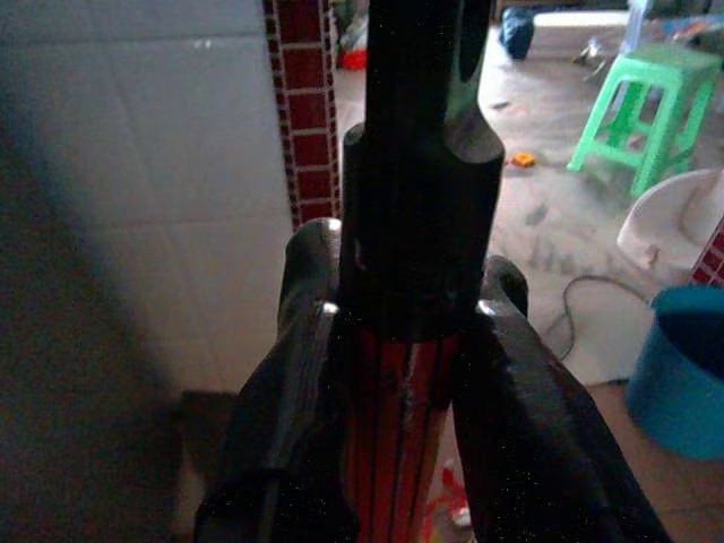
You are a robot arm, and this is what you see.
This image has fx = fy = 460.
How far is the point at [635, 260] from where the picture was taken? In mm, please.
1283 mm.

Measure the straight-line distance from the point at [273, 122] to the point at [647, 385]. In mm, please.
835 mm.

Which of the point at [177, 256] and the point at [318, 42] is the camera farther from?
The point at [177, 256].

